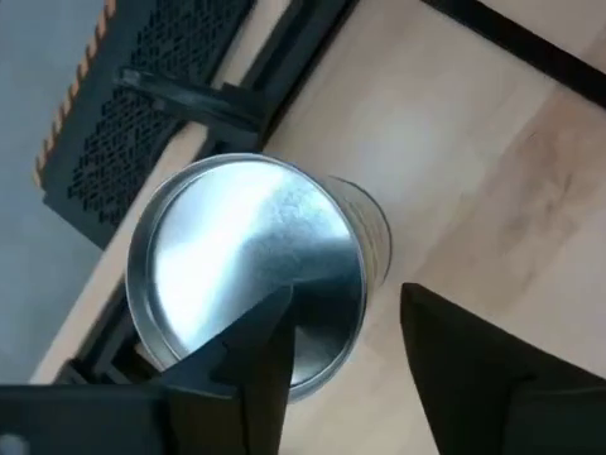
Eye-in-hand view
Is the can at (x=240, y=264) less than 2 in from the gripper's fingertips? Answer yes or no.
Yes.
